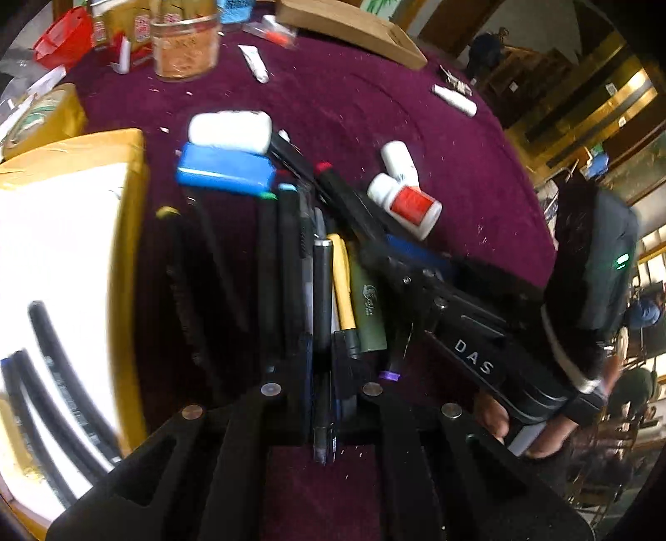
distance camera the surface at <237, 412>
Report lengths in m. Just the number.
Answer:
0.068
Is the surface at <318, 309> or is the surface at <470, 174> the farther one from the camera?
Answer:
surface at <470, 174>
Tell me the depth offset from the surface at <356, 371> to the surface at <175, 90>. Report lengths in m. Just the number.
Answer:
0.106
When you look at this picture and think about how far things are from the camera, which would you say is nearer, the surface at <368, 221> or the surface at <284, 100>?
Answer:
surface at <368, 221>
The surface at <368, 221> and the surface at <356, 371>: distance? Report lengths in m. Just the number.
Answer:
0.112
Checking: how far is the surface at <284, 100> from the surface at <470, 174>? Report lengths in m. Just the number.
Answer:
0.259
